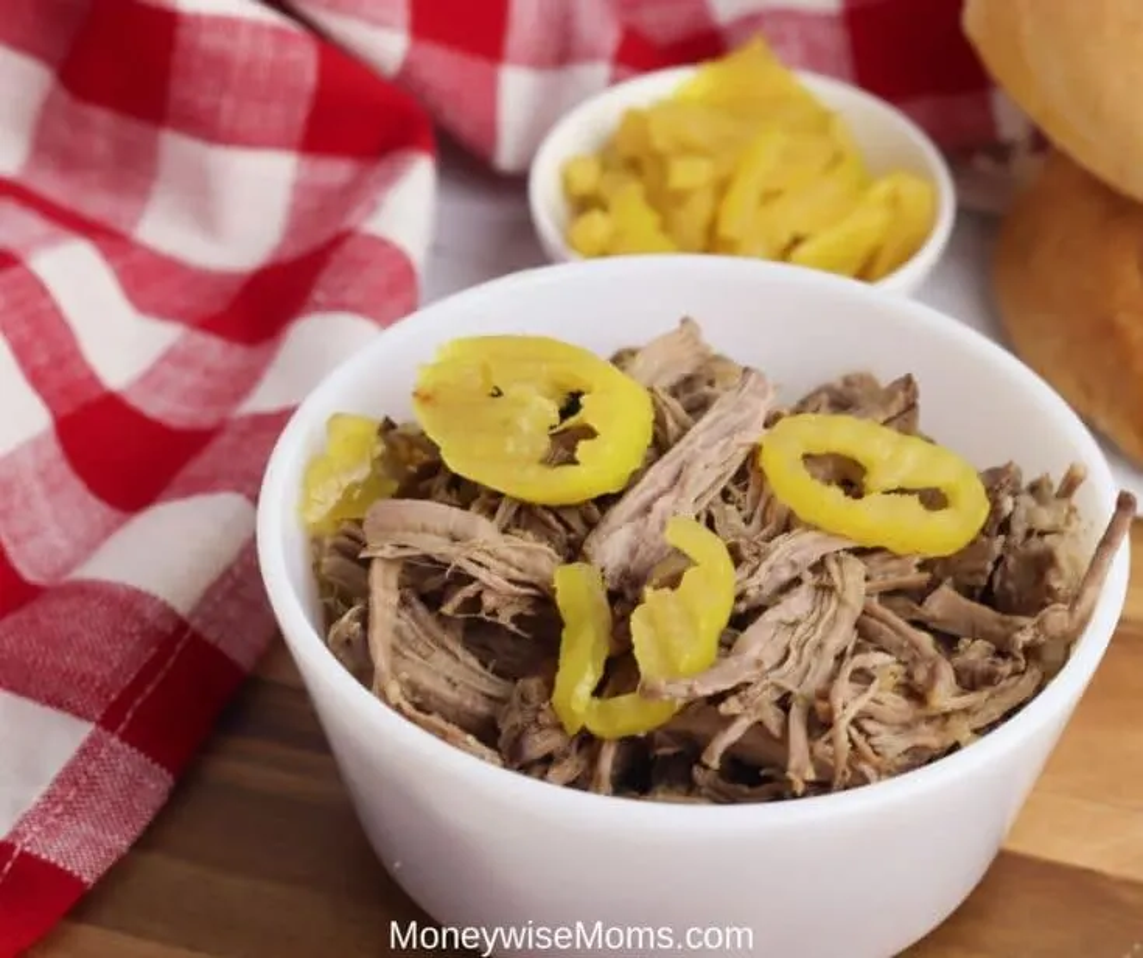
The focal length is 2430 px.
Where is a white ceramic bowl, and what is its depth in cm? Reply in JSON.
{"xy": [838, 95], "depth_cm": 50.7}
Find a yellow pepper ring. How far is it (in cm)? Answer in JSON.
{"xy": [527, 411], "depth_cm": 35.4}
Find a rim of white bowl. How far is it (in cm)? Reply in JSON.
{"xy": [643, 807], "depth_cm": 31.4}
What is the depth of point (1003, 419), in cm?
38.3
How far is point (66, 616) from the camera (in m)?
0.395
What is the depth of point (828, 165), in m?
0.478
